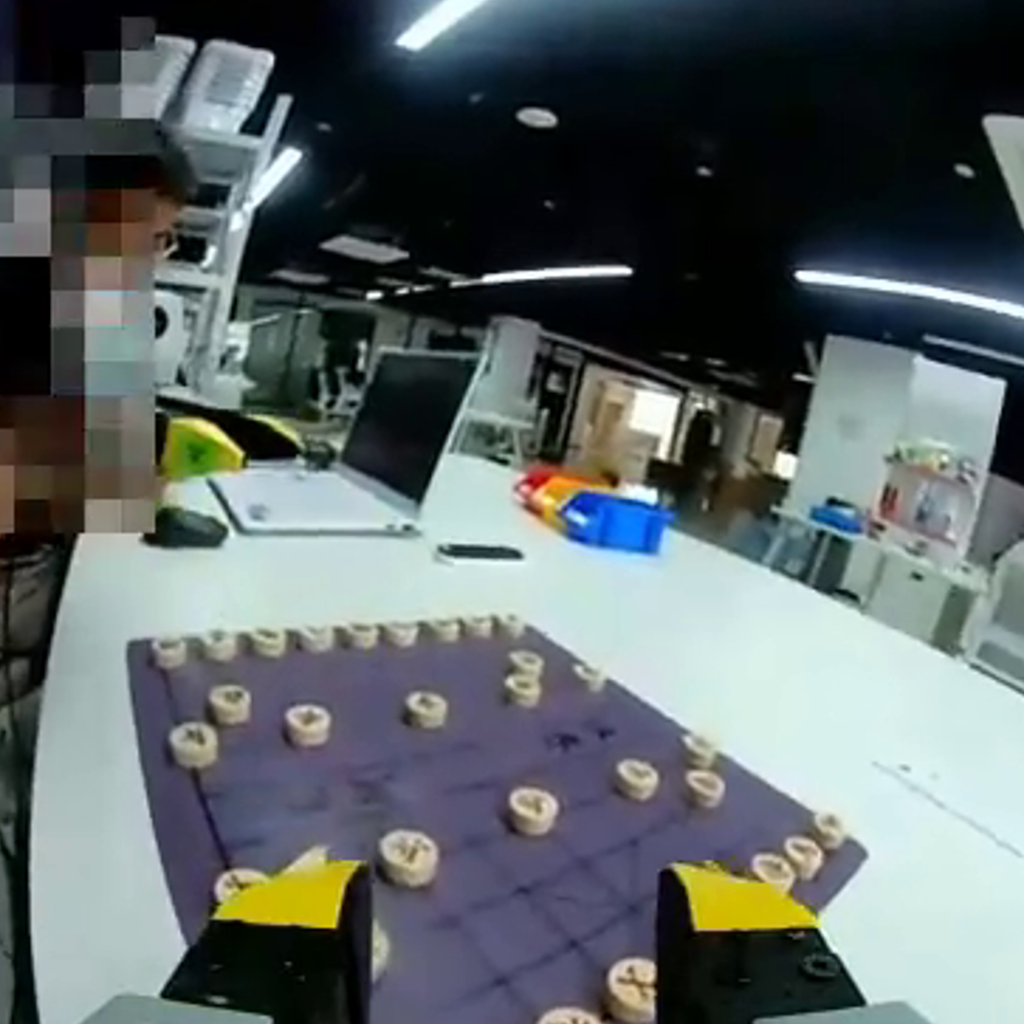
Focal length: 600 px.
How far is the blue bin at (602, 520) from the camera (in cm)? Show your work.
True size ≈ 17.9 cm
Opposite edges: (561, 509), (660, 534)
Size in pixels = √((660 - 561)² + (534 - 509)²) = 102 px
Distance from the camera = focal length × true size / size in pixels = 600 × 17.9 / 102 = 105.3 cm
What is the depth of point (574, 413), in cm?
566.0
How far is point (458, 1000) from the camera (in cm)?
18.9
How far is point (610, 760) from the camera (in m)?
0.379
